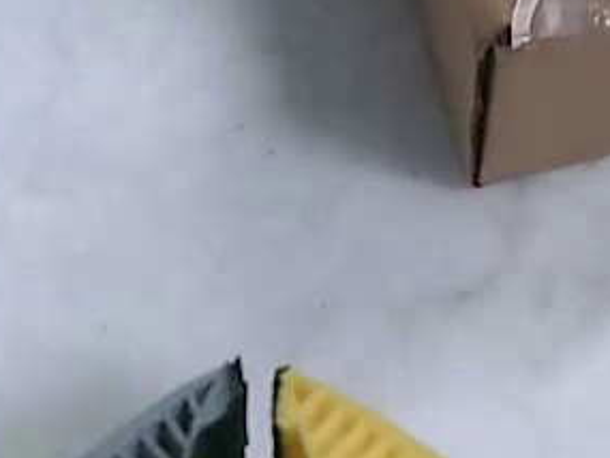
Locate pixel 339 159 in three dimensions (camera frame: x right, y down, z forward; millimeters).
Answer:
(7, -13, 183)

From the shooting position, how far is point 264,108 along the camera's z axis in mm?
190

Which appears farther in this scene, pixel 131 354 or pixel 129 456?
pixel 131 354

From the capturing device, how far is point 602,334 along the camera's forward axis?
0.163 meters

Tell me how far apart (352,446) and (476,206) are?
7.2 cm

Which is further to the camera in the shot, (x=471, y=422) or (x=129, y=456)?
(x=471, y=422)

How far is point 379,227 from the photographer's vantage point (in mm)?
177

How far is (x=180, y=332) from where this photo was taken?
0.175 metres

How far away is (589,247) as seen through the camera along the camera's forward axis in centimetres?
16.9

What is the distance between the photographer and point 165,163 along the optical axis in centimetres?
18.8

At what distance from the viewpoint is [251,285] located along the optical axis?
6.91 inches

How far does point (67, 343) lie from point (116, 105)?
4.9cm

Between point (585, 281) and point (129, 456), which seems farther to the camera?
point (585, 281)

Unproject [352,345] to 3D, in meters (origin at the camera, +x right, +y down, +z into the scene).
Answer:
(0.008, 0.020, 0.168)

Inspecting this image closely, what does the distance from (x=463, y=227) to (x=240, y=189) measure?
0.043m

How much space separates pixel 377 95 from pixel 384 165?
0.050 ft

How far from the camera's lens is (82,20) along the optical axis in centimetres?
20.3

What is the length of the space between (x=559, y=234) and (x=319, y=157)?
0.047 metres

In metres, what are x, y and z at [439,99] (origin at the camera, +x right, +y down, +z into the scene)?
(0.026, -0.025, 0.186)

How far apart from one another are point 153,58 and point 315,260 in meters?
0.057

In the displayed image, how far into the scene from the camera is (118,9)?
0.667 feet
